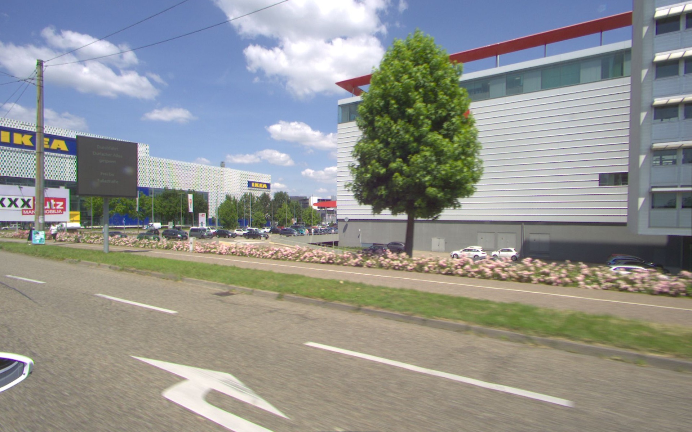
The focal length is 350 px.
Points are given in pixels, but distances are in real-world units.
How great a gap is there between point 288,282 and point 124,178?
13.4 meters

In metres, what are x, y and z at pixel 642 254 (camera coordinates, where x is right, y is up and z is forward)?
(35.51, -3.71, 42.45)

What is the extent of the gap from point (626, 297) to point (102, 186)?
20338 mm

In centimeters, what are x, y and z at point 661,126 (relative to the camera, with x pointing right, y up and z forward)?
(2550, 749, 2865)

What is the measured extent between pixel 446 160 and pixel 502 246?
43843 millimetres

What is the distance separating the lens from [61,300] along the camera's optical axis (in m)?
7.00

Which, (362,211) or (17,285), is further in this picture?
(362,211)

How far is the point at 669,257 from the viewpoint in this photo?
41.1 metres

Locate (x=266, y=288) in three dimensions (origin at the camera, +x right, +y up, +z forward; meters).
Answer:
(-1.87, -1.47, 8.26)

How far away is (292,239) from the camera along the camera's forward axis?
55.6 meters

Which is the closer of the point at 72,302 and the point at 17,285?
the point at 72,302

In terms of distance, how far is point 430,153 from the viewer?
11055 millimetres

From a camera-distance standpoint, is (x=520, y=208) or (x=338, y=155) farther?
(x=338, y=155)

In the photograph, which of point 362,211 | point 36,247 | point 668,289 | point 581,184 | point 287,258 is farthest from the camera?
point 362,211

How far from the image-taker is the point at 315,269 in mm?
11672

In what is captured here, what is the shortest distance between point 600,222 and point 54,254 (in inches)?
2109

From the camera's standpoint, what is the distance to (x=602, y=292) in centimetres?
811

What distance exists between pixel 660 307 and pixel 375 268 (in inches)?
299

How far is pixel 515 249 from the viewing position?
4988 centimetres

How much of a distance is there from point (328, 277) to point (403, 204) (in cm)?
379

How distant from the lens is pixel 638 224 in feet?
97.6

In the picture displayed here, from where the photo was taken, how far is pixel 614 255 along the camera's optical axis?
40290 mm

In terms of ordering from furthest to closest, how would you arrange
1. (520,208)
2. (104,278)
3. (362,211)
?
(362,211) → (520,208) → (104,278)
